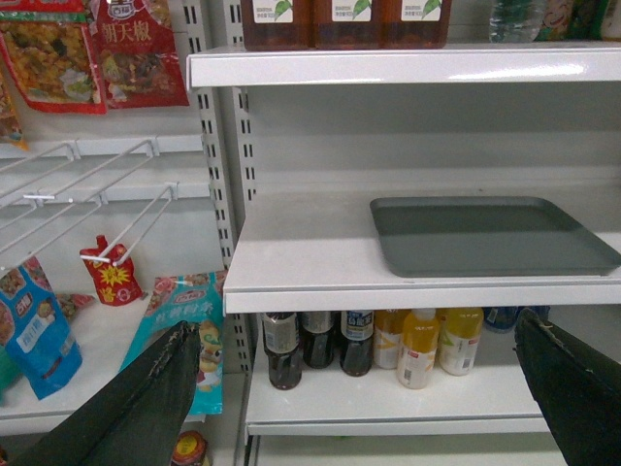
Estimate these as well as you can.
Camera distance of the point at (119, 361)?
Close to 74.8 centimeters.

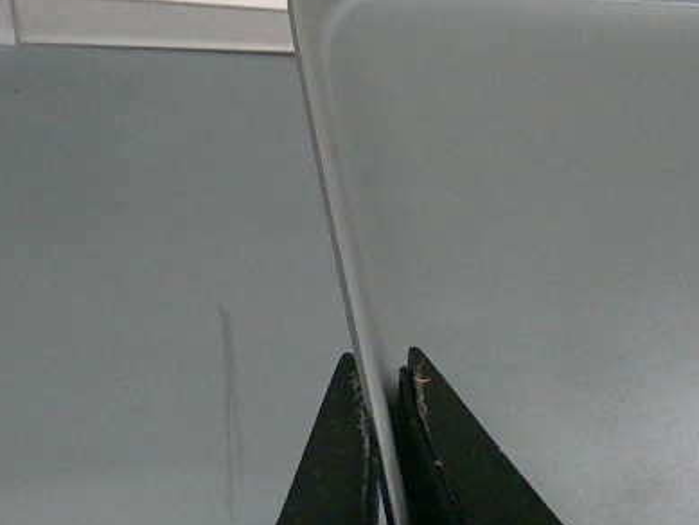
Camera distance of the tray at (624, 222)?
Close to 12.7 centimeters.

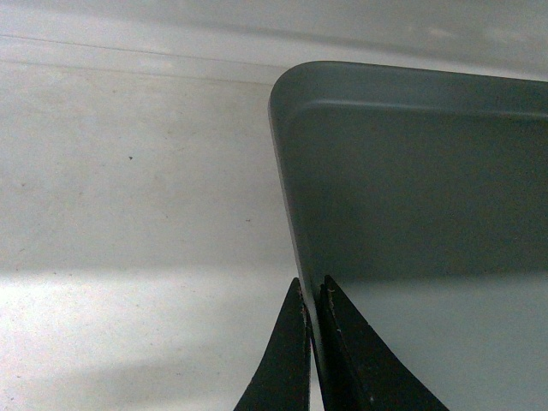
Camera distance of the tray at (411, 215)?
Close to 13.1 centimeters.

